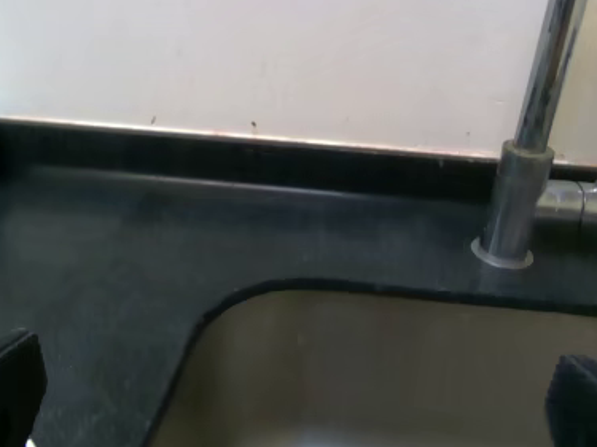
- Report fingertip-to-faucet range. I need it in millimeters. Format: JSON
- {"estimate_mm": 337}
